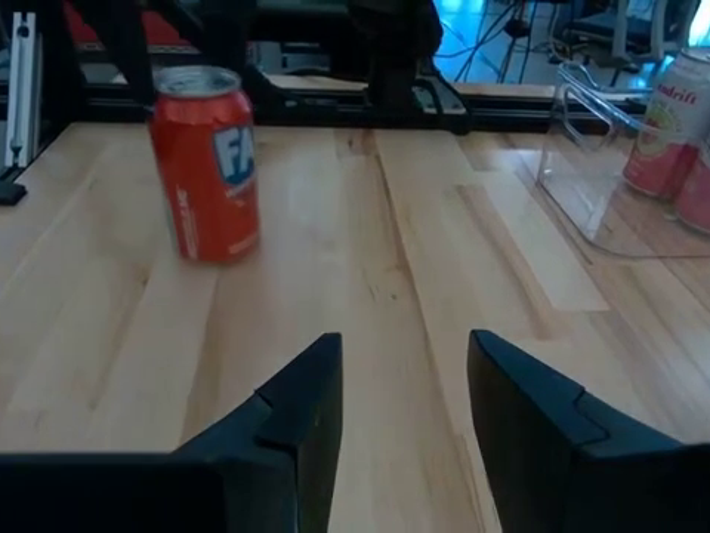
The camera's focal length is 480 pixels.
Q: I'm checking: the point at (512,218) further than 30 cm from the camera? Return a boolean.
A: True
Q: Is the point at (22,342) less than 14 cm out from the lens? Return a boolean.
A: False
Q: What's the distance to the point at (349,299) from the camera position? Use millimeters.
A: 329
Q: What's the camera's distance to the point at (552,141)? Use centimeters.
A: 56.4
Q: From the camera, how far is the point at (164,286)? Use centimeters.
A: 32.9
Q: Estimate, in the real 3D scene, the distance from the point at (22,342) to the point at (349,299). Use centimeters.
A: 20.1
